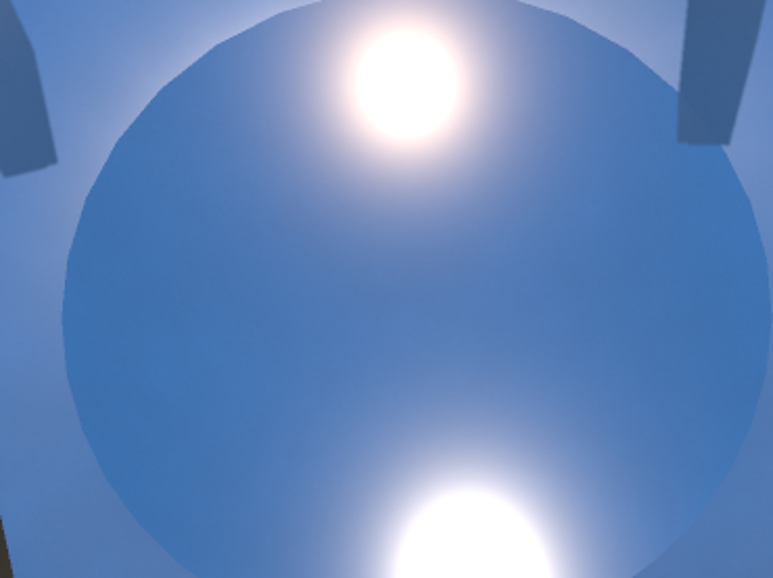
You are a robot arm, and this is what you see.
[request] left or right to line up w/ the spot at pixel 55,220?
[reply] Left.
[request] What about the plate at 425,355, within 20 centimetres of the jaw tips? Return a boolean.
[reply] True
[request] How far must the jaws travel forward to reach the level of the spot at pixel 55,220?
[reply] 6.1 centimetres.
